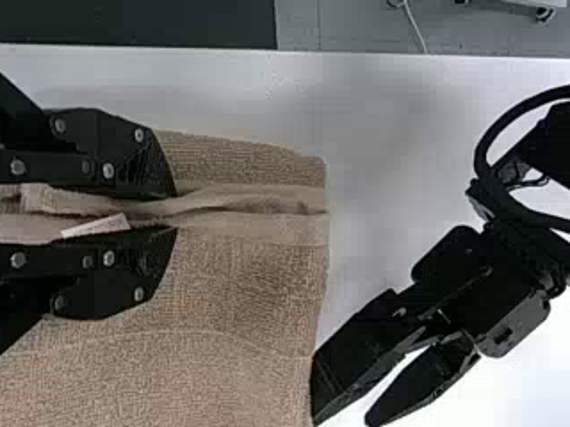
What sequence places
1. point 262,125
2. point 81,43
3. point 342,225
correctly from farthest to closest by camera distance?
point 81,43, point 342,225, point 262,125

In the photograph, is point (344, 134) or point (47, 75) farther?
point (344, 134)

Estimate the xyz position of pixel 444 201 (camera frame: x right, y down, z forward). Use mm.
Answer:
(135, -10, 321)

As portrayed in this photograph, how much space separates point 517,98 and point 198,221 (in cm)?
30.5

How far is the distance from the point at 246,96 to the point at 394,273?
179mm

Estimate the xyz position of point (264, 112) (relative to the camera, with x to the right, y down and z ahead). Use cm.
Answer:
(-1.3, -6.5, 25.2)

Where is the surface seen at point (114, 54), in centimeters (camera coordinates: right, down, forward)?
(-9.3, -8.7, 21.6)

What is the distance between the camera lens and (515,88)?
0.335 m

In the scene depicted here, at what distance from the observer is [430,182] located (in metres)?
0.312

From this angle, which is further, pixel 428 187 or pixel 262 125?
pixel 428 187

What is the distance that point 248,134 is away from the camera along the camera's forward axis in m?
0.250

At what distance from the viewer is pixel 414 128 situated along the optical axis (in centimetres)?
29.9

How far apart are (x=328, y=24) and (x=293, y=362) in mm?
1092

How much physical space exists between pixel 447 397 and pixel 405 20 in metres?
1.179

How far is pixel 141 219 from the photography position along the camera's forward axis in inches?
8.22

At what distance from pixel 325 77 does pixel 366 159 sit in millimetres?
66

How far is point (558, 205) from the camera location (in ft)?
1.251

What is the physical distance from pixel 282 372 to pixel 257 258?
72 mm

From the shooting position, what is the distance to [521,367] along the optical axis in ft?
1.309

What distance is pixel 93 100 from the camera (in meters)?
0.215

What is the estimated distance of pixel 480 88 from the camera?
1.047 feet

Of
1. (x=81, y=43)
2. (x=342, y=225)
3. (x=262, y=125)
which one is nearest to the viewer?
(x=262, y=125)

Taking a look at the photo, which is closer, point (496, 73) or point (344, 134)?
point (344, 134)
